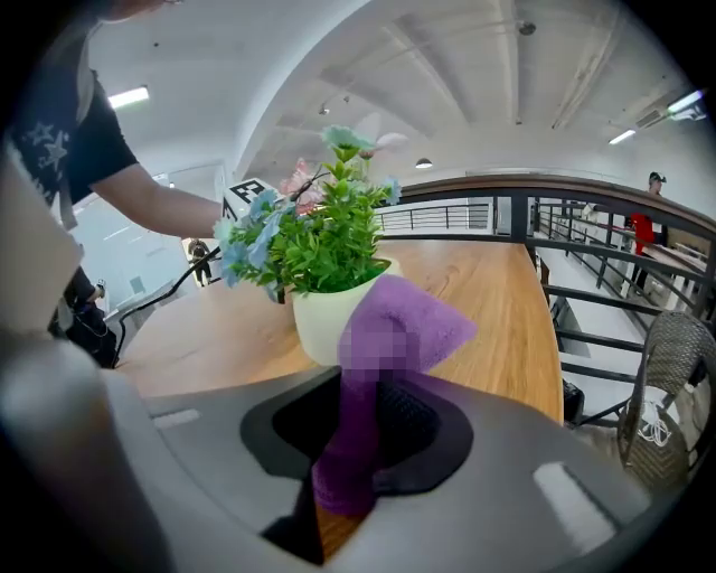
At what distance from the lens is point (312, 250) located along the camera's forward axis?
131 millimetres

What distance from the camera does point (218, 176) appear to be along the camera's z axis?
2089 mm

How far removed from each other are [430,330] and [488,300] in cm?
16.5

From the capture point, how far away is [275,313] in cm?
27.1

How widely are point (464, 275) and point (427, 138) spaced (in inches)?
257.38

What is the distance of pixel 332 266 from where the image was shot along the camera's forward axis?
13.9 centimetres

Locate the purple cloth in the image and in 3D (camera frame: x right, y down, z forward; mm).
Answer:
(421, 318), at (38, 21, 101)

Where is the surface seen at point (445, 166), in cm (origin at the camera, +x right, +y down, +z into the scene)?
(276.4, -384.4, 449.3)

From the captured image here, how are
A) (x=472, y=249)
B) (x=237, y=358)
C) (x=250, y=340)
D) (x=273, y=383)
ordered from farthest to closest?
(x=472, y=249), (x=250, y=340), (x=237, y=358), (x=273, y=383)

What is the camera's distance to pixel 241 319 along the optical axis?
10.68 inches

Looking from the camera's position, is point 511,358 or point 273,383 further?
point 511,358

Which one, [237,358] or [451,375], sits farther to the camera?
[237,358]

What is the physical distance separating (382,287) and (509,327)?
160mm

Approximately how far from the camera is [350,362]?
0.10 metres

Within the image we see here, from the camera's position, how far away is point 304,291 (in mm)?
142

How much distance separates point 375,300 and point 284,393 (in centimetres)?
7.2

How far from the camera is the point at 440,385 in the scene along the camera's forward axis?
65 mm

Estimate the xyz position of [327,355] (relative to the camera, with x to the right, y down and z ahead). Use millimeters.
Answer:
(-32, 67, 151)
